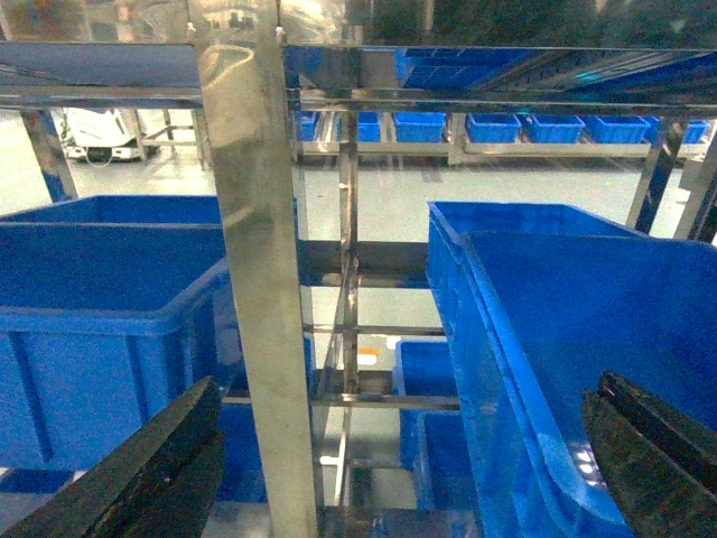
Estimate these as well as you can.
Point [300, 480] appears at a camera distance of 32.6 centimetres.
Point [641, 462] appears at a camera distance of 8.4 centimetres.
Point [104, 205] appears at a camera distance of 105.4 centimetres.
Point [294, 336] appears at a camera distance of 25.9 centimetres.
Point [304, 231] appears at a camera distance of 25.4 centimetres.
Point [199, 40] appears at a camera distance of 18.1 centimetres.
